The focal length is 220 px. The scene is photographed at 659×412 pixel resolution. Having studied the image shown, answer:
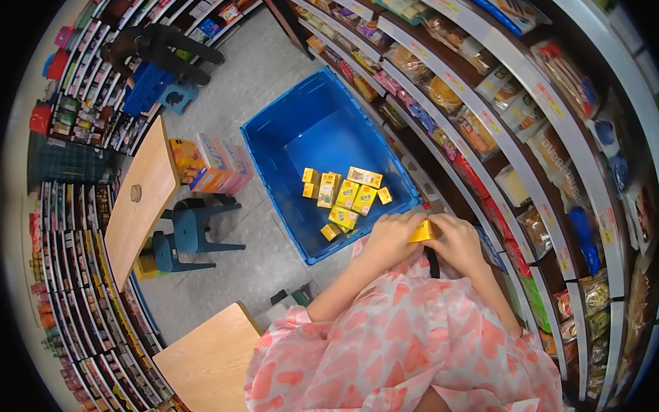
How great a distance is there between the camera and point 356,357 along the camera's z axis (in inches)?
7.89

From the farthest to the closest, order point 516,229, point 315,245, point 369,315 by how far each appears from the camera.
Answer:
point 315,245, point 516,229, point 369,315

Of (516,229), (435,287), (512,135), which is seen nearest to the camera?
(435,287)

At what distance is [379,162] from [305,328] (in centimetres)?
68.3

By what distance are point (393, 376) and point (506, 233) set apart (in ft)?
2.727

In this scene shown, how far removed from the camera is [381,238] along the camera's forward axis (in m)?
0.366

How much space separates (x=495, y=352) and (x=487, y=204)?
2.502 ft

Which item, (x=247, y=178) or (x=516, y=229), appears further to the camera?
(x=247, y=178)

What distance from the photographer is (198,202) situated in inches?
69.57

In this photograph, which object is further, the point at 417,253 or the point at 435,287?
the point at 417,253

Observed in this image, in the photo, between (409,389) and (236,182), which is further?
(236,182)

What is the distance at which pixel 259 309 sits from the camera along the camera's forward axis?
1.672 m

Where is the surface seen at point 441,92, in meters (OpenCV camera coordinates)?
(0.349, -0.362, 0.580)

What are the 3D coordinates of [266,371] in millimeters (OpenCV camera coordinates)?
(-75, 187, 197)

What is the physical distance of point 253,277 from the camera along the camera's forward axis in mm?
1745

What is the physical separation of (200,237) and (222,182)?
44.5 centimetres

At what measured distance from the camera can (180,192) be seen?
84.57 inches

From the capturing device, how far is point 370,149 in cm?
85.6

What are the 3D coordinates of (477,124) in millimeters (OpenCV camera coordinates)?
(431, -244, 520)

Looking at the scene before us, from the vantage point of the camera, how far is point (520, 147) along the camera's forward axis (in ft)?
1.123

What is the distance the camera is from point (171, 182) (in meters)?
0.994

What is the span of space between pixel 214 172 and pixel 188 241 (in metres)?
0.519

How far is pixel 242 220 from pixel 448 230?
66.53 inches
